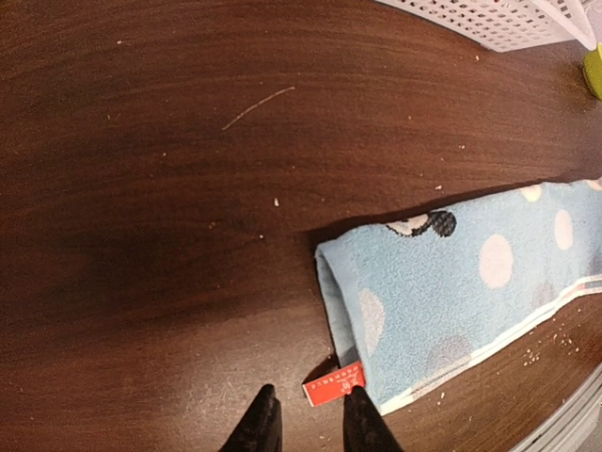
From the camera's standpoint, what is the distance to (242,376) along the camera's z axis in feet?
0.558

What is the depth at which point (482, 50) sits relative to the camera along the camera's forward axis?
254 millimetres

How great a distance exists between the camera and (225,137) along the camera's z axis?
0.175 meters

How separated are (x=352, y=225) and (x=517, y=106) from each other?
24.0 centimetres

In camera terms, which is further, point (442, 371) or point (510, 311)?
point (510, 311)

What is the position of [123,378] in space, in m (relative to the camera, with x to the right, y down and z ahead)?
(-0.107, 0.082, 0.149)

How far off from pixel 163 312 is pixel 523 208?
295mm

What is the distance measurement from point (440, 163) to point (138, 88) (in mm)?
216

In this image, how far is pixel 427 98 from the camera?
0.732ft

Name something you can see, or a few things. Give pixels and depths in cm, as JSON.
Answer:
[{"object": "table", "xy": [141, 141], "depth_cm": 16.0}]

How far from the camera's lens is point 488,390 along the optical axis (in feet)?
0.752

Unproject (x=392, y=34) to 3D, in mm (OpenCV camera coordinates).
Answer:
(69, -165, 219)

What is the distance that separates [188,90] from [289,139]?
0.070 meters

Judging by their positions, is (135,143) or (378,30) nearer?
(135,143)

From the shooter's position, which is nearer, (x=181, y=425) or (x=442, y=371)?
(x=181, y=425)

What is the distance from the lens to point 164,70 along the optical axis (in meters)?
0.165

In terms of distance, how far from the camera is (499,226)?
229 mm

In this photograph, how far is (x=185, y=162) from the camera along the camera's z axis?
0.550ft
